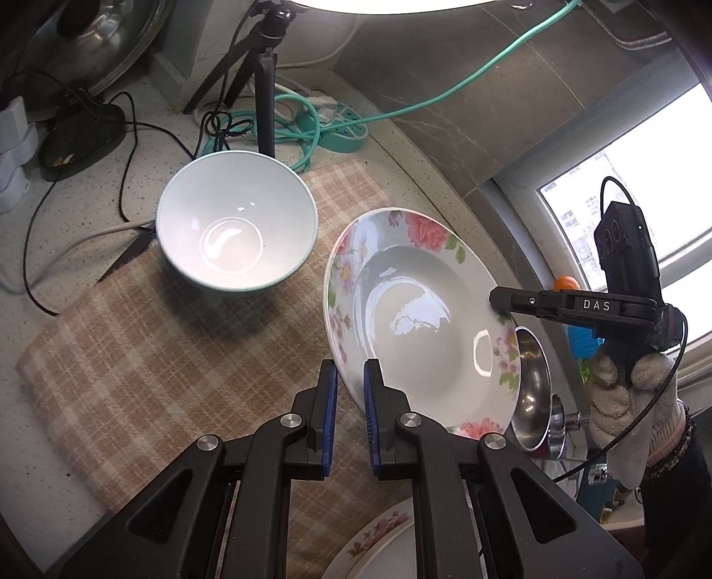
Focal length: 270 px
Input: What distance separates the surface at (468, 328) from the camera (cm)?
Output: Approximately 21.3 cm
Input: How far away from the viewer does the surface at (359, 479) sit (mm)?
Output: Approximately 194 mm
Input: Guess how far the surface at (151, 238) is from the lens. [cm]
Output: Approximately 18.3 cm
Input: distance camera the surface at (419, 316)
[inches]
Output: Approximately 7.8 in
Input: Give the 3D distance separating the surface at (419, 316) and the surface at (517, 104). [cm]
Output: Approximately 36.4 cm
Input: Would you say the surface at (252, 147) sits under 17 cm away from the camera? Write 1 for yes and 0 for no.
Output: 0
